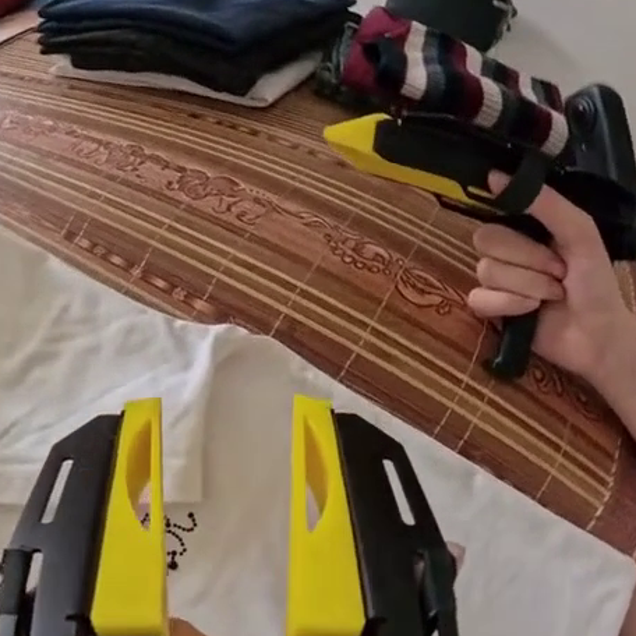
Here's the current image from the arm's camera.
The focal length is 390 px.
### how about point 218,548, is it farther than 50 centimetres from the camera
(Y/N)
N.

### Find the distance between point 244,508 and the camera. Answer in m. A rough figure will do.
0.24 metres.

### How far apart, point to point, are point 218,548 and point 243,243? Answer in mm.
256 millimetres.

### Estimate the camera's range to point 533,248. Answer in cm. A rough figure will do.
27 centimetres.

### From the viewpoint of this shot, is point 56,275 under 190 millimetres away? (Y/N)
N.

